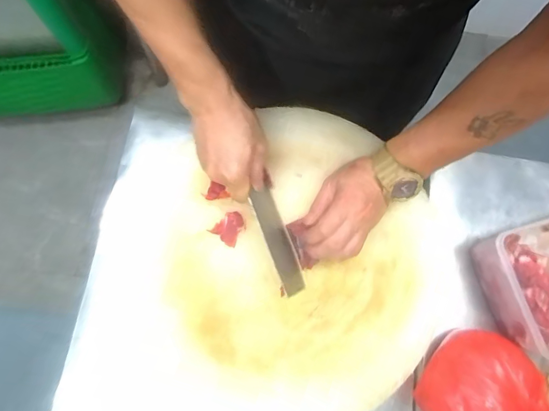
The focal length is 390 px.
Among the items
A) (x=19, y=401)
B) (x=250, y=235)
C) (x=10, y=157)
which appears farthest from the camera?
(x=10, y=157)

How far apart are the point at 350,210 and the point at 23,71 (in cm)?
112.5

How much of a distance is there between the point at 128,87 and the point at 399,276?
133.0cm

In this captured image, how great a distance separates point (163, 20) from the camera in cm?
39.1

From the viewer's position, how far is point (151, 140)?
2.092 ft

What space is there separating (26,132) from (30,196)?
0.775 feet

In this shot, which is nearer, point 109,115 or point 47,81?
point 47,81

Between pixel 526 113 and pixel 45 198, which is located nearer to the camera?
pixel 526 113

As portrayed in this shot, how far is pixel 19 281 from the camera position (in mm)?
1303

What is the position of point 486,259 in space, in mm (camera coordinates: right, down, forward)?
(307, 78, 567)

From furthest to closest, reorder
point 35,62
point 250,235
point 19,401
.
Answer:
point 19,401 → point 35,62 → point 250,235

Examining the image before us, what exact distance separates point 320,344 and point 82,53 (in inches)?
41.13

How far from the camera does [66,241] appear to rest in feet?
4.50

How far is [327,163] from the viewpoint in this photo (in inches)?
22.17

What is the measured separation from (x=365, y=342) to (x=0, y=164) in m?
1.45

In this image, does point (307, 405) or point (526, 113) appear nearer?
point (526, 113)

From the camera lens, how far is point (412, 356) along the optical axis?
19.85 inches

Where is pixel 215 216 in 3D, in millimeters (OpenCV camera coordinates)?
(-81, 15, 540)

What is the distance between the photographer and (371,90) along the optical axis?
0.58 metres

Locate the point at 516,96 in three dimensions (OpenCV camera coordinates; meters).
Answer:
(0.239, -0.109, 0.379)

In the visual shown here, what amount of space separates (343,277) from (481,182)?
295mm

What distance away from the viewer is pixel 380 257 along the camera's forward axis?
53.4 cm

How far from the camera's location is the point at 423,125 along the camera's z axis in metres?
0.46
